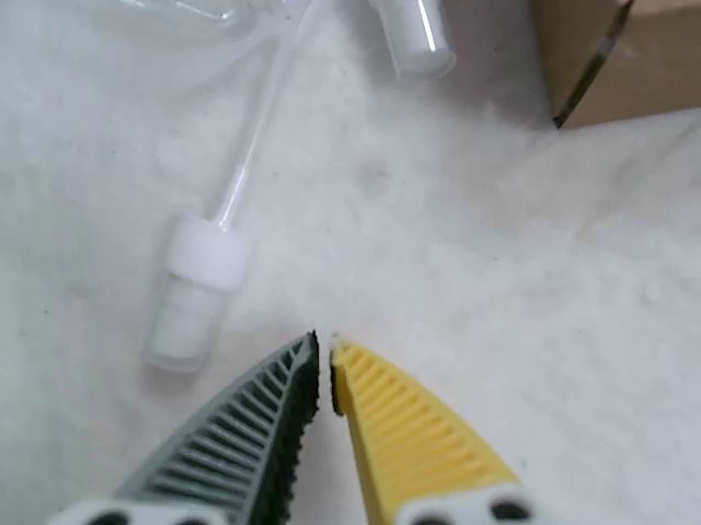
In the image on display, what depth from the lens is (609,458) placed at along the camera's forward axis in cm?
12.8

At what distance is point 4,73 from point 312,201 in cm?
11.8

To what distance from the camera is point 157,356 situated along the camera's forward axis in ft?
0.47

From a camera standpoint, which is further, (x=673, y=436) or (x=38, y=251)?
(x=38, y=251)

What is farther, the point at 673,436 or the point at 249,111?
the point at 249,111

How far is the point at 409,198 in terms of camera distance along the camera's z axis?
147 millimetres

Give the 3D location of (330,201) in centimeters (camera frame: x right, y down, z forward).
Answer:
(-0.6, -1.9, 15.0)

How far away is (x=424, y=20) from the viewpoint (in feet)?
0.47

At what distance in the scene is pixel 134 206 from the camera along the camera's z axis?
15.6cm

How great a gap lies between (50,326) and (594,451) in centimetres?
16.1

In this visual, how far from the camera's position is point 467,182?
5.73 inches

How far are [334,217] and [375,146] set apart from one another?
2.5 cm

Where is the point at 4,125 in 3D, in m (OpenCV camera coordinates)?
(-0.116, -0.047, 0.166)

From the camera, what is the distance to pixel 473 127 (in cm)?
14.8

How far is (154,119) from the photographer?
0.521 feet

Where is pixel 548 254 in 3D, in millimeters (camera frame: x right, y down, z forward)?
(56, -3, 140)

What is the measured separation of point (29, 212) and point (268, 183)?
3.13 inches

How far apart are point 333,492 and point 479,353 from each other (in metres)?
0.06

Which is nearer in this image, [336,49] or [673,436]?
[673,436]

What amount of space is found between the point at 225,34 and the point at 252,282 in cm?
8.1

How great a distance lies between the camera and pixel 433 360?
137 millimetres
